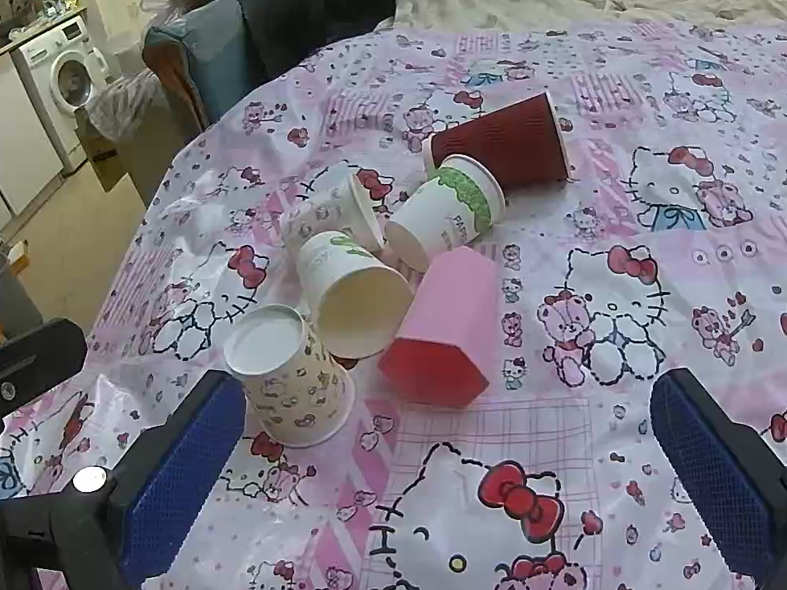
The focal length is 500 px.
If the pale yellow cartoon-print paper cup at pixel (299, 393) were slid straight toward the white cup at pixel (460, 201), would it move right or left across the image?
right
In the horizontal range covered by the white cup at pixel (460, 201) and the pale yellow cartoon-print paper cup at pixel (299, 393), is the pale yellow cartoon-print paper cup at pixel (299, 393) at the right or left end?
left
